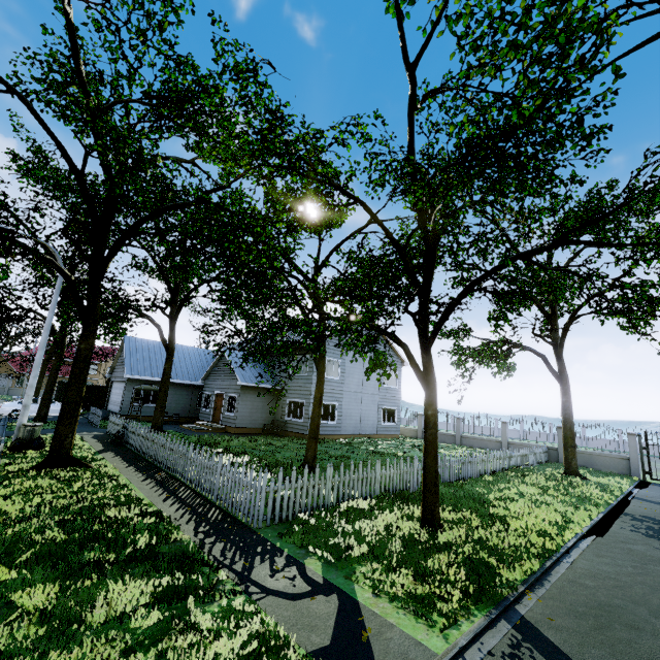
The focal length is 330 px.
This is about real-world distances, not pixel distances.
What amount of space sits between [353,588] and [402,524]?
118 inches

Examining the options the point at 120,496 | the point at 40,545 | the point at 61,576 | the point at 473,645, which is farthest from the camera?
the point at 120,496

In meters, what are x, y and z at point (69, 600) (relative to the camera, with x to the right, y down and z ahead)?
(-3.29, 3.42, 4.17)

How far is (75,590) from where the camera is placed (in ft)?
14.2

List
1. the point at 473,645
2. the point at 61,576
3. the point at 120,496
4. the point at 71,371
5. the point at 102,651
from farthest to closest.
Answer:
the point at 71,371 > the point at 120,496 > the point at 61,576 > the point at 473,645 > the point at 102,651

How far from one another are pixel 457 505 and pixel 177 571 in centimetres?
730

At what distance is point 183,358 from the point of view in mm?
29375

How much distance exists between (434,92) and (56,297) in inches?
644

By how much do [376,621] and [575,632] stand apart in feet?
9.02

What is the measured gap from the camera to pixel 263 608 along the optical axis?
4398 mm

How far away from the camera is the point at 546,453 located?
68.7ft

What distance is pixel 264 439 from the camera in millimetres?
20062

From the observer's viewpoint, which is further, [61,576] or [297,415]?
[297,415]

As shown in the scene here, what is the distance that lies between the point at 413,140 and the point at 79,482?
1192 cm

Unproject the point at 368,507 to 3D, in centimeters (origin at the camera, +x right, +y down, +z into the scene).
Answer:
(96, 444, 823)

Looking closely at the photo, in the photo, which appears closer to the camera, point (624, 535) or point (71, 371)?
point (624, 535)

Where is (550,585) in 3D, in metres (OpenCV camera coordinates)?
(3.85, 4.47, 5.78)

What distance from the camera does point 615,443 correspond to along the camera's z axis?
38.8 metres

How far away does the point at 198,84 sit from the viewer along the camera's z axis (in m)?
10.6

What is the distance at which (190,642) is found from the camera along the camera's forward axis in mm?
3639

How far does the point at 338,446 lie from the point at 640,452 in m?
16.7

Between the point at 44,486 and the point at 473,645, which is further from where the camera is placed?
the point at 44,486

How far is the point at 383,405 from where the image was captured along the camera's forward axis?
86.8 ft
